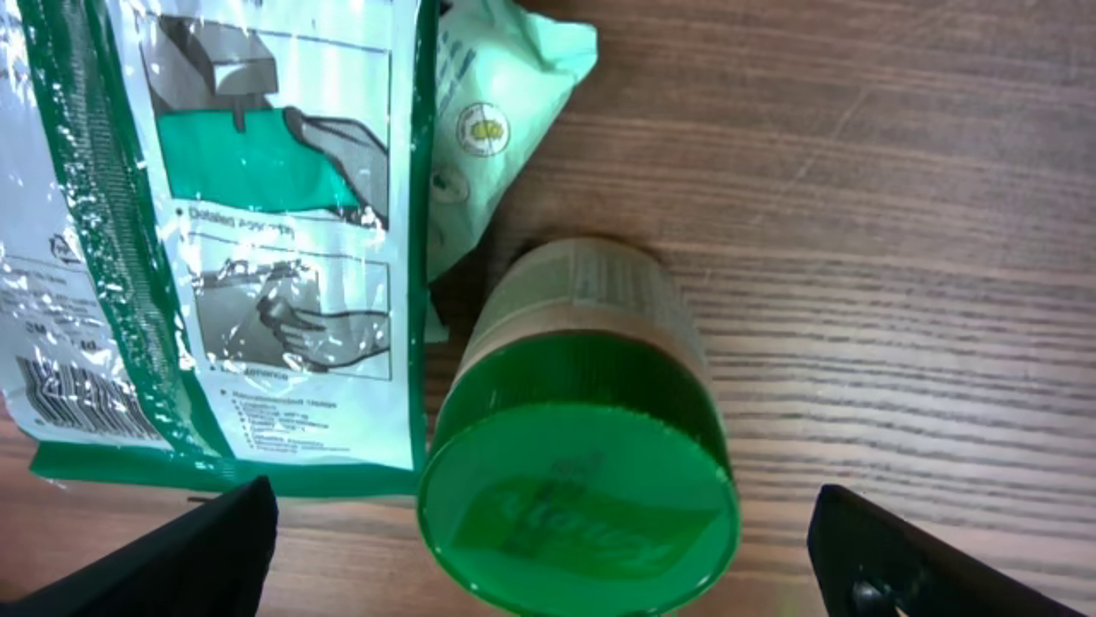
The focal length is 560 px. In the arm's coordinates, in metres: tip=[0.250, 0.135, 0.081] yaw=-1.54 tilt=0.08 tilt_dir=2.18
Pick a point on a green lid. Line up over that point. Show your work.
Green lid: pixel (583, 489)
Where the gripper would land: (545, 469)
Gap right in the picture: about 0.007 m
Gap up in the picture: about -0.004 m
Picture right, in the arm's axes = (cos(yaw), sin(yaw)) = (cos(-1.54), sin(-1.54)) = (0.031, -1.000)
Picture up, in the arm's axes = (-sin(yaw), cos(yaw)) = (1.000, 0.031)
Move = gap right * picture right + gap up * picture up = 0.007 * (0.031, -1.000) + (-0.004) * (1.000, 0.031) = (-0.004, -0.007) m
New position = tip + move = (0.250, 0.135) + (-0.004, -0.007) = (0.246, 0.128) m
Length of the move = sqrt((-0.004)^2 + (-0.007)^2) = 0.008 m
Lined up before the move (within 0.02 m)? 0.008 < 0.02, so yes
